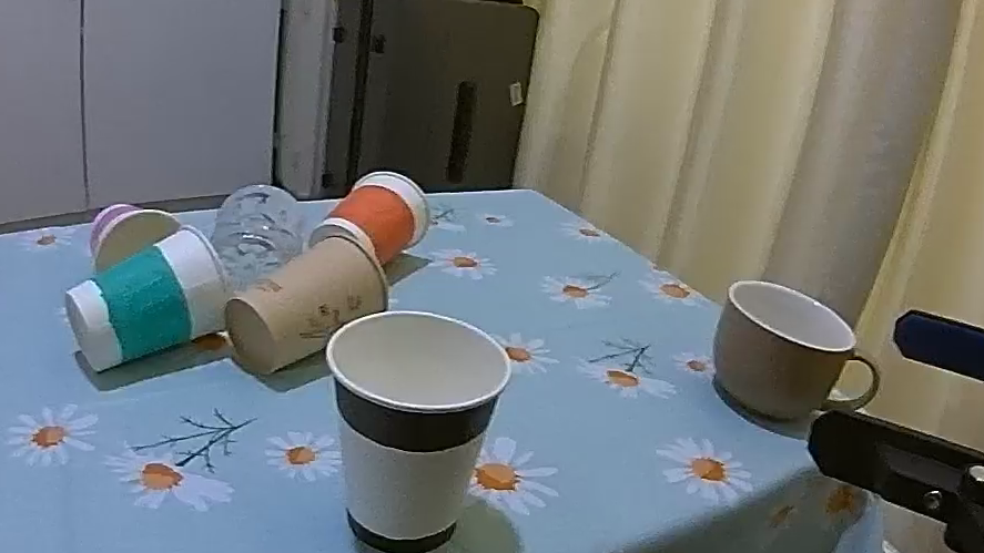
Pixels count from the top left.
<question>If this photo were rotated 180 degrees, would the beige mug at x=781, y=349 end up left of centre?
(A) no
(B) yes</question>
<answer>(B) yes</answer>
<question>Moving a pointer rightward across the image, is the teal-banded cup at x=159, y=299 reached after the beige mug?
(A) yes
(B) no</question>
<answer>(B) no</answer>
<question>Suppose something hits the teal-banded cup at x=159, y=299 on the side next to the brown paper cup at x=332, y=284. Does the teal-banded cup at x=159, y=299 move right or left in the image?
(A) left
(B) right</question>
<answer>(A) left</answer>
